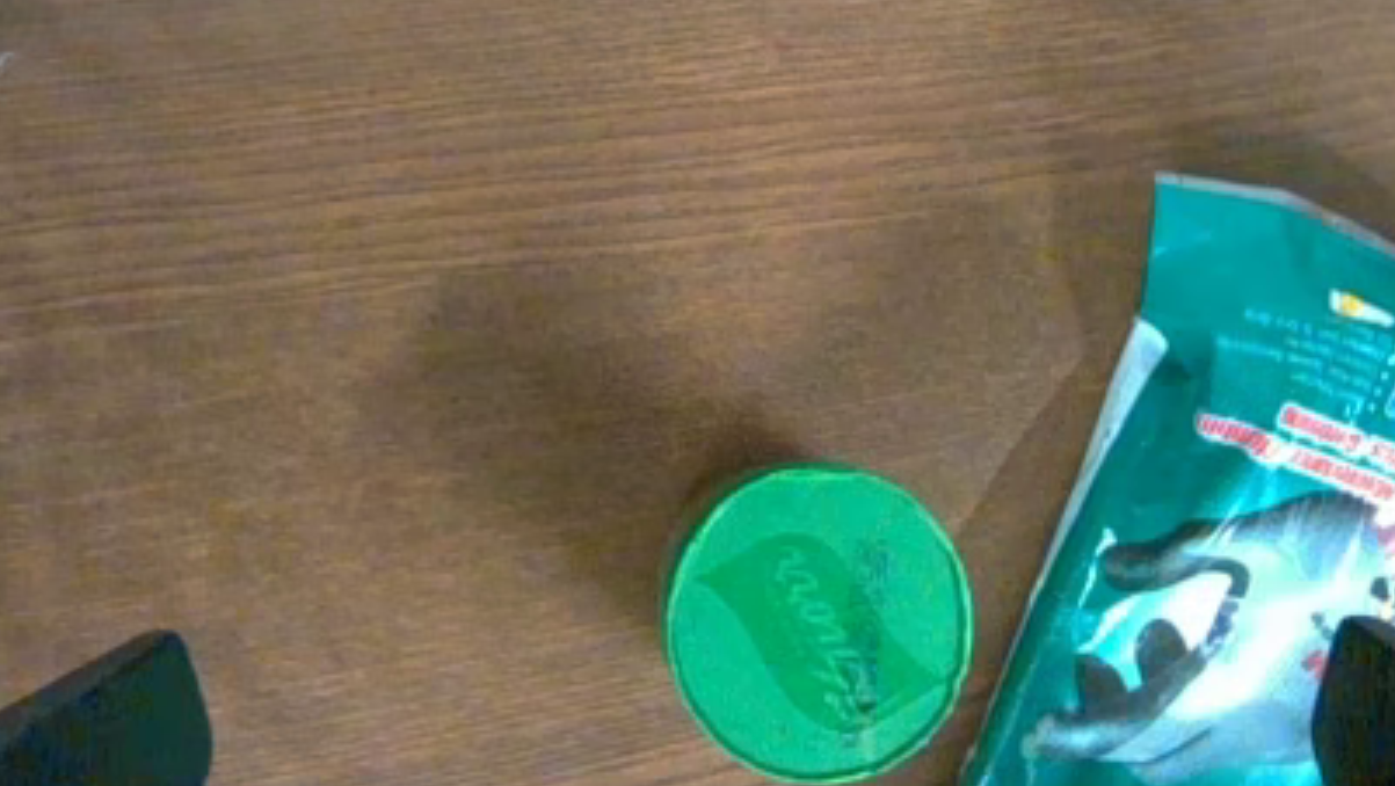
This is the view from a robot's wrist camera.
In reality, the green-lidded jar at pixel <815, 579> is 2.6 inches wide.
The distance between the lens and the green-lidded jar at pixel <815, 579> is 9.6 inches.
